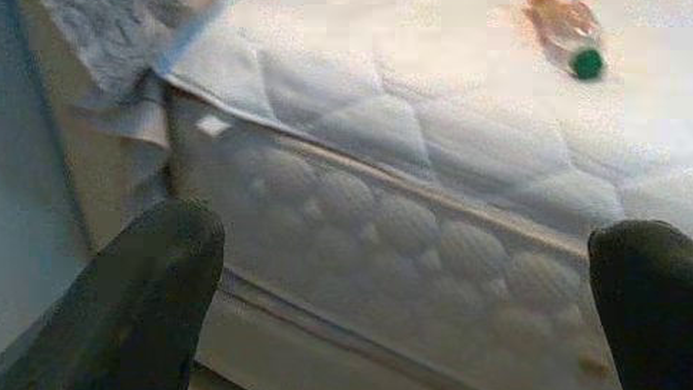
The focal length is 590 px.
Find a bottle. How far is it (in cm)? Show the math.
Pixel: (567, 23)
Endpoints: (540, 33), (592, 14)
Span in the image = √((592 − 540)² + (33 − 14)²) = 55 px
True span ≈ 5.5 cm
Depth = focal length × true span / span in the image = 590 × 5.5 / 55 = 59.0 cm
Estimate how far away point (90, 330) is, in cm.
6.3
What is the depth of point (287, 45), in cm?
61.8
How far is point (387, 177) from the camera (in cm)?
56.3
